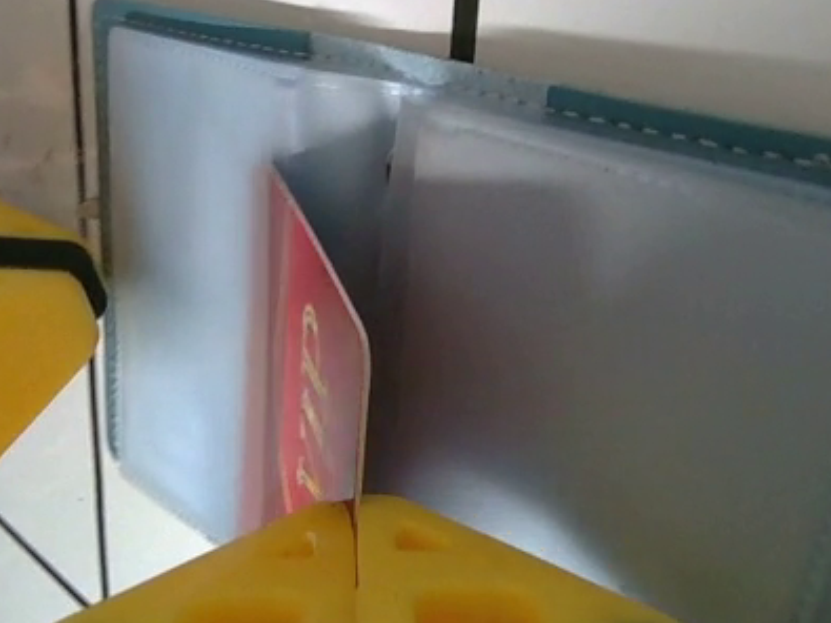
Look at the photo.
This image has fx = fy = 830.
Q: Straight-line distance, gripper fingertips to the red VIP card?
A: 1.0in
